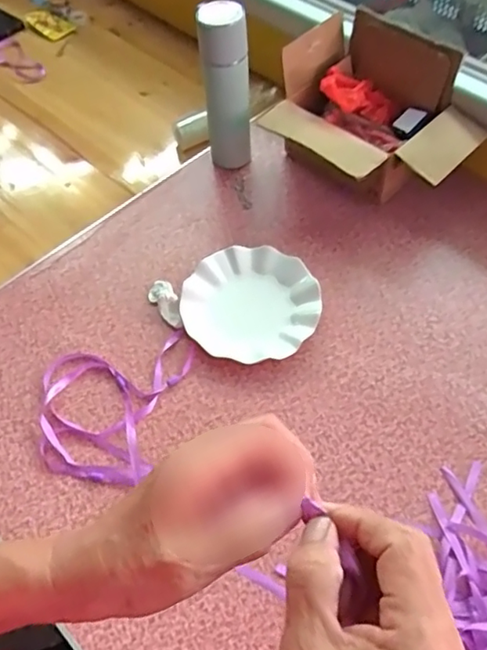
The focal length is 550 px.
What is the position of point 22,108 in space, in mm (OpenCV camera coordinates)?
(-426, -418, 1063)

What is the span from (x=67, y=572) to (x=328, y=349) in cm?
49.9

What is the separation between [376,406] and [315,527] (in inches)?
16.73

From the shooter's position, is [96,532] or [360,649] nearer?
[360,649]

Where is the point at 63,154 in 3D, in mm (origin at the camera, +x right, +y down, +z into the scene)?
(-329, -312, 1011)

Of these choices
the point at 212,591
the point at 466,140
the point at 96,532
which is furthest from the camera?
the point at 466,140

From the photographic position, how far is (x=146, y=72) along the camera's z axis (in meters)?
1.094

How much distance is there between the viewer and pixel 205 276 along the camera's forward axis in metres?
0.766

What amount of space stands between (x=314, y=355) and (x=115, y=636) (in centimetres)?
38.2

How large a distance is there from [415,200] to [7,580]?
751 millimetres

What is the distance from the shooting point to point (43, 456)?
0.650m

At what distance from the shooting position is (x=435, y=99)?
31.67 inches

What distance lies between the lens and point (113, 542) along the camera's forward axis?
0.264m

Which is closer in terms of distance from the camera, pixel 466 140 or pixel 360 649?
pixel 360 649

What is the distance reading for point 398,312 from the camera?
0.746m

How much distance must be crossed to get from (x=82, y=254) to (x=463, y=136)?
1.904 feet

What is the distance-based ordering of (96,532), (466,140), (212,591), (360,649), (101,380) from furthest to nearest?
(466,140), (101,380), (212,591), (96,532), (360,649)

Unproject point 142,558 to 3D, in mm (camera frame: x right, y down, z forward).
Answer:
(-46, 108, 256)

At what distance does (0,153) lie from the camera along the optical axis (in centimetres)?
101.4

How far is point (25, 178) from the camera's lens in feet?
3.210

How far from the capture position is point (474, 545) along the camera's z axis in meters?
0.584

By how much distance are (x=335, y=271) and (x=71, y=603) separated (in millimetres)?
603

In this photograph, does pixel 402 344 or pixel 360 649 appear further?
pixel 402 344
